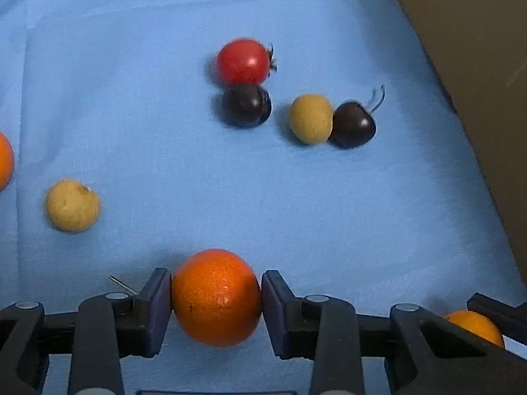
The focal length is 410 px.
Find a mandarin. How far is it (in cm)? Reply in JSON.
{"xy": [215, 297], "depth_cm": 13.5}
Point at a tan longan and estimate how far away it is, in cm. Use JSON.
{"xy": [73, 206], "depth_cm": 19.1}
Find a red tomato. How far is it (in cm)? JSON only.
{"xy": [243, 62], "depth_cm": 23.5}
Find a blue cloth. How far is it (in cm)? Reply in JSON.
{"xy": [175, 4], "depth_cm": 28.2}
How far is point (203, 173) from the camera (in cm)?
22.6
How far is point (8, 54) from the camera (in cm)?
25.8
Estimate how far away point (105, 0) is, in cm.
28.0
